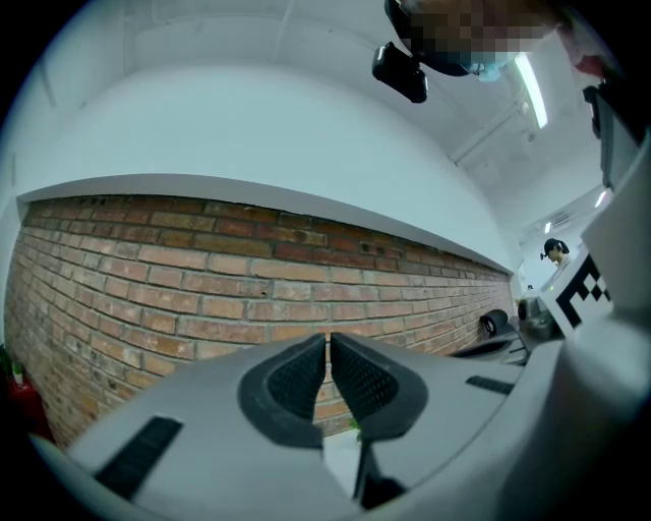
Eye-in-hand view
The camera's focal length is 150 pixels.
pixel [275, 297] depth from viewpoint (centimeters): 39.1
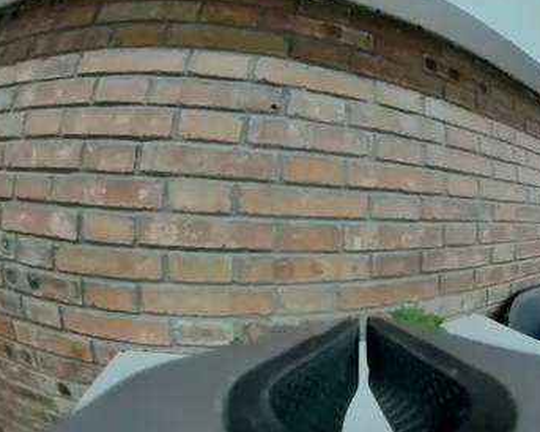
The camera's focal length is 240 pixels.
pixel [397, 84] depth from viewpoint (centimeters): 40.0
